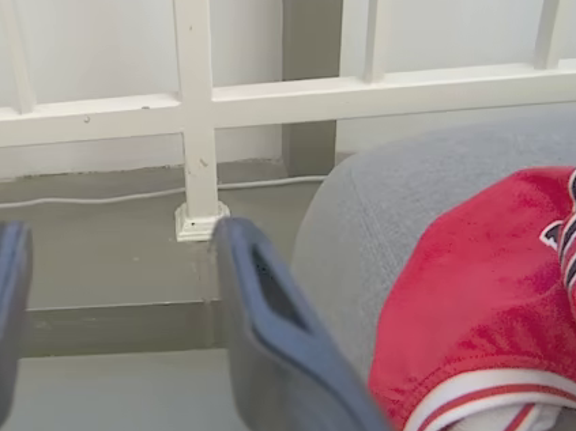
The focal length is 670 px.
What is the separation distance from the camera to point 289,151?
1032mm

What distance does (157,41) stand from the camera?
981mm

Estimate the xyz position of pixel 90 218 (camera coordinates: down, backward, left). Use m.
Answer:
(0.006, -0.890, 0.267)

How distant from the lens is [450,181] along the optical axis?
0.454 m

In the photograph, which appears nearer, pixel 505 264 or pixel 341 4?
pixel 505 264

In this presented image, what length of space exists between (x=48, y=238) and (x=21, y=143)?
0.500ft

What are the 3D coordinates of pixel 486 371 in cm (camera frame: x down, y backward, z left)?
(6.0, -28.9, -7.4)

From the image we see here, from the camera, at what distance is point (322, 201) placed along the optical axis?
52.8cm

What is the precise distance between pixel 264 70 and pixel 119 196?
307 mm

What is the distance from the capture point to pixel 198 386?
73.9cm

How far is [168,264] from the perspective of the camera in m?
0.810

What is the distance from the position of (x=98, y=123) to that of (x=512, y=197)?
1.706 feet

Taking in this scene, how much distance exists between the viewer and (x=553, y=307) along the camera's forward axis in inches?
11.25

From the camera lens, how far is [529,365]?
0.954 feet

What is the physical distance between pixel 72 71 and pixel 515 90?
595 mm

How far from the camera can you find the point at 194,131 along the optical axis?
789 mm

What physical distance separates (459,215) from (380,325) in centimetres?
7.0

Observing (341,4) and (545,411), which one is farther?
(341,4)

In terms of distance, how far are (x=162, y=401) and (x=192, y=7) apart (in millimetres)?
430

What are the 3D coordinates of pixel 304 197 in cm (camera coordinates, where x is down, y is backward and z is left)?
(-2.4, -95.4, -2.0)
